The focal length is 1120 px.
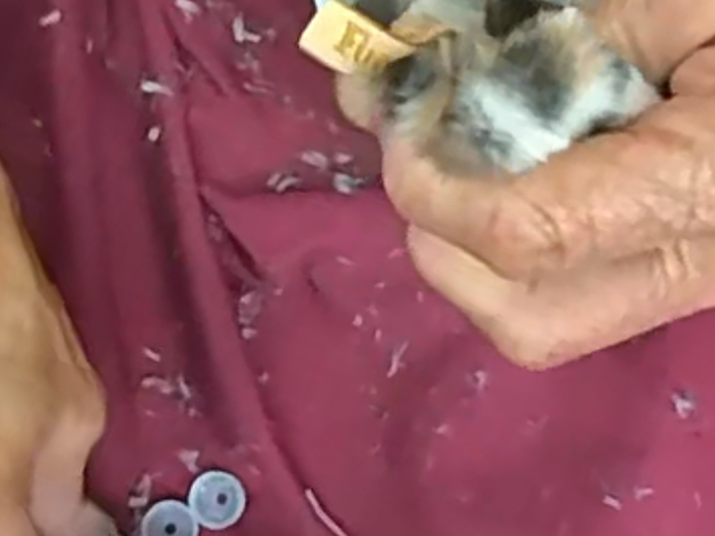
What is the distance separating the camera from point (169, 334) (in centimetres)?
33.7

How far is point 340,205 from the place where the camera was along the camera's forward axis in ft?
1.00

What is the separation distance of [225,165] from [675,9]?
14.2 centimetres

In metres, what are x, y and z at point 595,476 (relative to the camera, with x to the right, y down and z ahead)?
(0.058, 0.051, 0.279)

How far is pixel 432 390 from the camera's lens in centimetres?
30.0

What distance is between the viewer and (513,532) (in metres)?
0.28

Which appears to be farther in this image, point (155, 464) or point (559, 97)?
point (155, 464)

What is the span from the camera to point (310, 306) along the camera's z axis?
328mm

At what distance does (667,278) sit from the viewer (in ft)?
0.69

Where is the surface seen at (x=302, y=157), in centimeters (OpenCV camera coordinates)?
(-1.5, -3.1, 31.2)

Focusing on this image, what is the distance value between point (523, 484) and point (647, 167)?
11.9 centimetres

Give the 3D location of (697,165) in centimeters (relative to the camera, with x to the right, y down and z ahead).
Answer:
(5.6, -1.7, 19.0)

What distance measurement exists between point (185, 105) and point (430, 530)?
133 millimetres

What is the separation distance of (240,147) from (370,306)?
0.06m

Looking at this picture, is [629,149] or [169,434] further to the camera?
[169,434]

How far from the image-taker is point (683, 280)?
0.21 m

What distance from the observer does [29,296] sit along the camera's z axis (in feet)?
0.80

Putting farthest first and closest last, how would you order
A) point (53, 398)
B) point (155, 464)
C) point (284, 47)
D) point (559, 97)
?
point (155, 464) → point (284, 47) → point (53, 398) → point (559, 97)

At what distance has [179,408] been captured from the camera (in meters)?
0.34

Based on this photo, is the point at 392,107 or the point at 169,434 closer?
the point at 392,107

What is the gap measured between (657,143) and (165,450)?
7.73 inches

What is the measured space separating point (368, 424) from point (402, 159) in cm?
13.1

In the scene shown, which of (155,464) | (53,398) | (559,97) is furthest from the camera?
(155,464)
